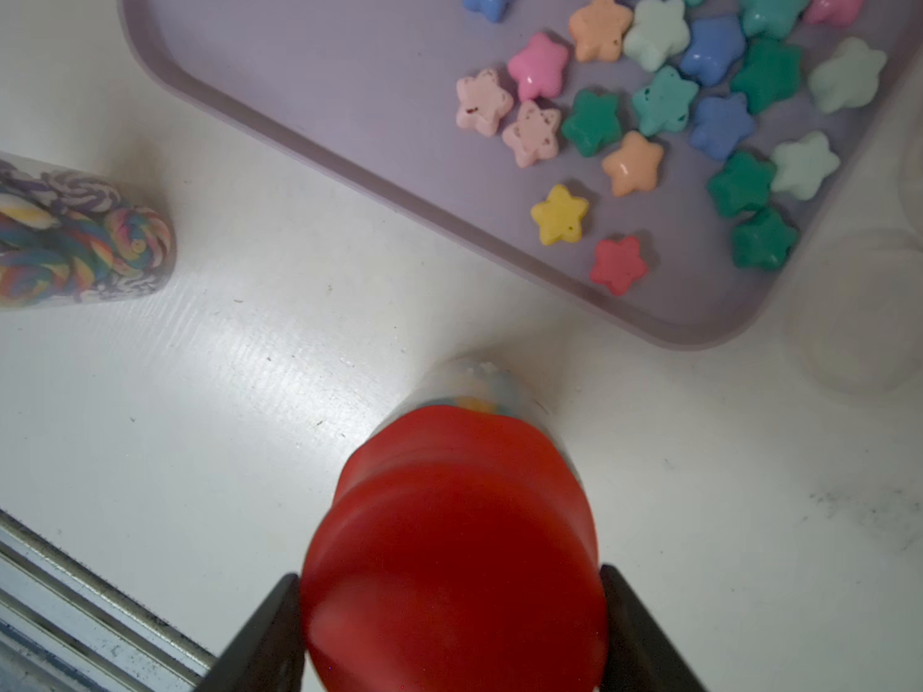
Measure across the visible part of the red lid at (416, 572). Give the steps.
Real span: about 5.5 cm
Endpoints: (303, 572), (597, 572)
Span in pixels = 597 - 303 = 294 px
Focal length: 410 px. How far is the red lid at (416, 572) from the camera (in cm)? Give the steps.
Distance from the camera = focal length * real span / span in pixels = 410 * 5.5 / 294 = 7.7 cm
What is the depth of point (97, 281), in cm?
17.3
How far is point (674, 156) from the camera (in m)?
0.179
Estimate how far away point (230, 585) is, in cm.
24.3
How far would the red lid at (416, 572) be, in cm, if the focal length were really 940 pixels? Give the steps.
Distance from the camera = focal length * real span / span in pixels = 940 * 5.5 / 294 = 17.6 cm
